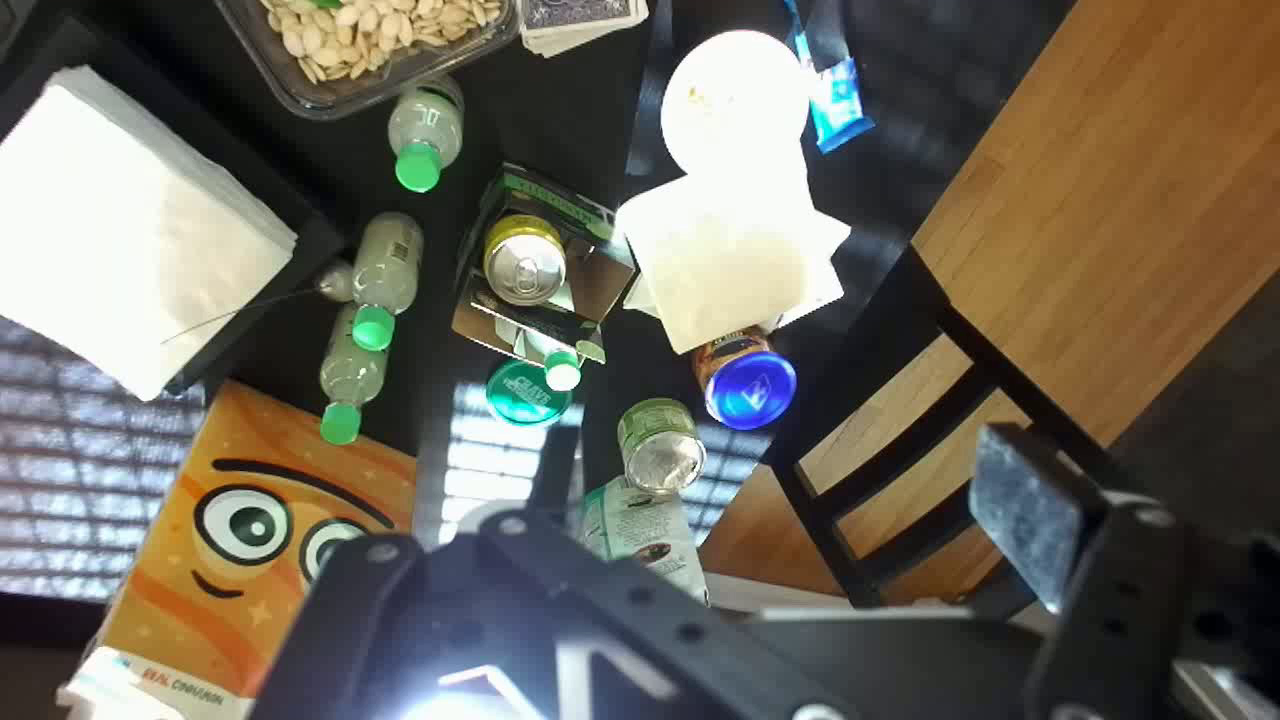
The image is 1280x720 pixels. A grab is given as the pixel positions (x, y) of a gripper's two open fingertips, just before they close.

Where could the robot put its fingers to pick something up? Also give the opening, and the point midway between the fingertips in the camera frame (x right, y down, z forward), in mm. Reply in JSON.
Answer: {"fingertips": [[344, 296], [412, 312]], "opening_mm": 47, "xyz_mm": [-188, -42, 518]}

